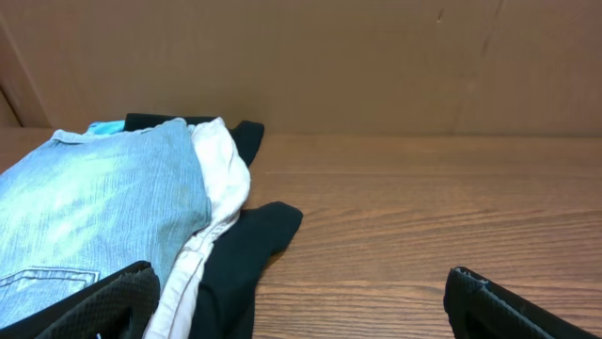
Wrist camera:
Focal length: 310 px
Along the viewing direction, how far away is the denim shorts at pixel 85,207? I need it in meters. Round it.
0.28 meters
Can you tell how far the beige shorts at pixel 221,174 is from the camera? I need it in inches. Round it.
15 inches
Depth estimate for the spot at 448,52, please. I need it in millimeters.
543 millimeters
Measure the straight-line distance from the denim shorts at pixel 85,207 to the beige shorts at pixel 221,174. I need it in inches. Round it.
6 inches
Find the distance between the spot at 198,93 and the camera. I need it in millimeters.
569 millimeters
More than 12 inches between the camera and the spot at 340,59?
Yes
